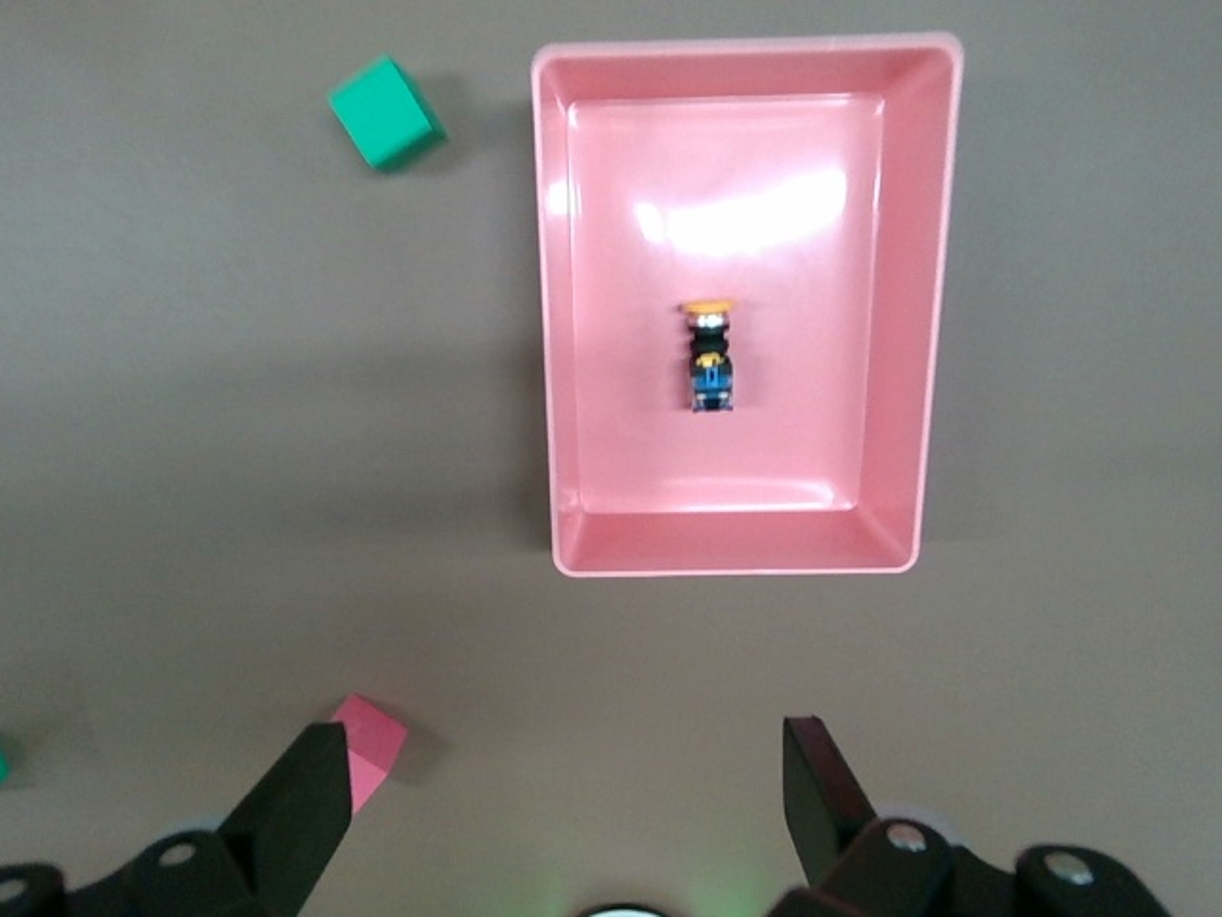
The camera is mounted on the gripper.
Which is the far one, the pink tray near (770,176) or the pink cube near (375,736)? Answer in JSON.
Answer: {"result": "pink cube"}
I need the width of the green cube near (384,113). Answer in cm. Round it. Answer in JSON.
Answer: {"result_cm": 5}
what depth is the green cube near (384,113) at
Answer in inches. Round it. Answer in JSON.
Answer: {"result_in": 18}
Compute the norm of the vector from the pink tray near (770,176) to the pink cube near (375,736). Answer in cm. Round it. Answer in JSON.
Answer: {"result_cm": 54}
